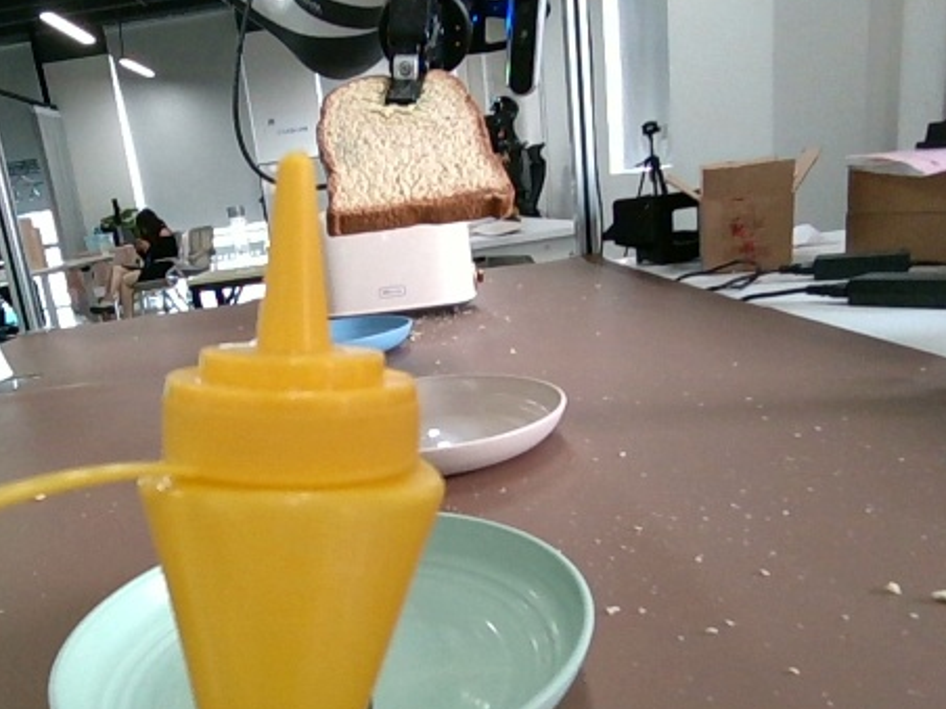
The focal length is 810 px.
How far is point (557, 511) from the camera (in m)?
0.438
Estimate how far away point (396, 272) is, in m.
1.135
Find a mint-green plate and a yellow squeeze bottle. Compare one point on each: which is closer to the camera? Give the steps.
Mint-green plate: pixel (492, 634), depth ≈ 31.0 cm
Yellow squeeze bottle: pixel (294, 530), depth ≈ 10.4 cm
Compare the depths: 10.4 < 31.0
Closer: yellow squeeze bottle
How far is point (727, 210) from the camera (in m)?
1.236
